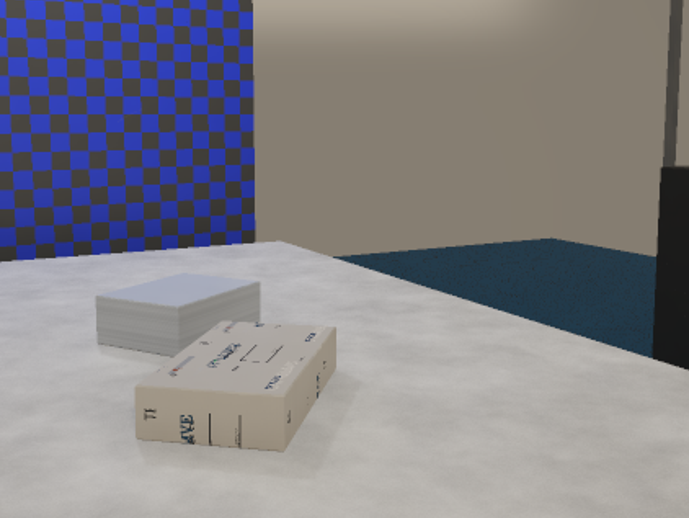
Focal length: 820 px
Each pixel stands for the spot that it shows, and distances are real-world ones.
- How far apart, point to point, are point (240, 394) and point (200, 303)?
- 176 millimetres.
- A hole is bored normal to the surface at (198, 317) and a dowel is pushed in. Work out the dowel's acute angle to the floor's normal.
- 90°.
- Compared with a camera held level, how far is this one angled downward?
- 10°.
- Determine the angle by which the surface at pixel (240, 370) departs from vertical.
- 90°.
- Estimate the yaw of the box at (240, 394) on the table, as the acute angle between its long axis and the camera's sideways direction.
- 80°.
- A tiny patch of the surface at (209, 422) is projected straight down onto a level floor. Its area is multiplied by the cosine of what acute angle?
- 90°.
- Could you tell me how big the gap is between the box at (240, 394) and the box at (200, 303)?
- 30 millimetres.
